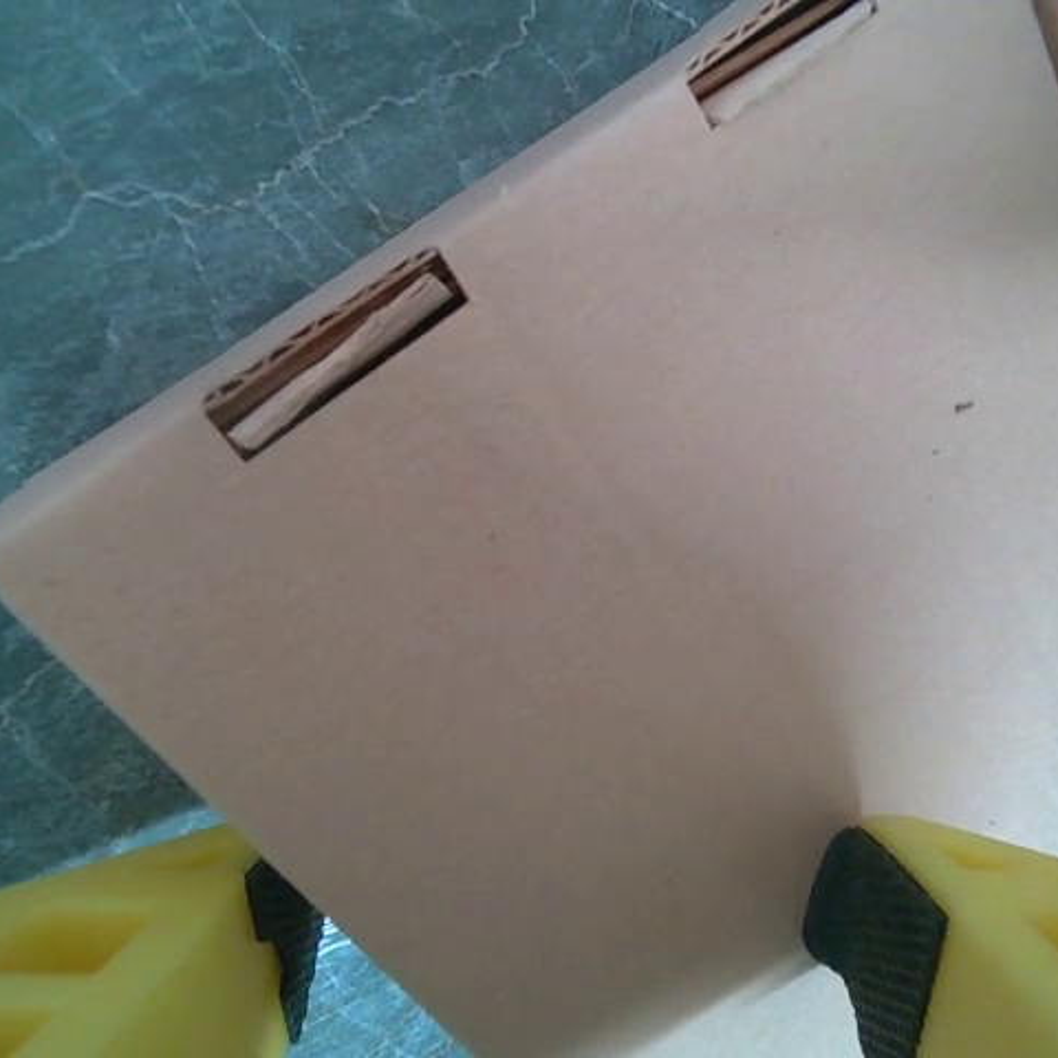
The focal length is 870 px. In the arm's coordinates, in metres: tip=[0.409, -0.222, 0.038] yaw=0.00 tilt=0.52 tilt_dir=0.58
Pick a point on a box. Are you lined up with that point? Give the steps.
Box: at (739, 490)
Spot straight below the gripper: (580, 851)
Gap right in the picture: about 0.011 m
Gap up in the picture: about 0.040 m
Picture right, in the arm's axes = (cos(yaw), sin(yaw)) = (cos(0.00), sin(0.00)) = (1.000, 0.000)
Picture up, in the arm's axes = (-sin(yaw), cos(yaw)) = (0.000, 1.000)
Move = gap right * picture right + gap up * picture up = 0.011 * (1.000, 0.000) + 0.040 * (0.000, 1.000) = (0.011, 0.040) m
New position = tip + move = (0.409, -0.222) + (0.011, 0.040) = (0.420, -0.182) m
Distance to move = sqrt(0.011^2 + 0.040^2) = 0.041 m
Lined up (within 0.02 m)? 0.041 >= 0.02, so no
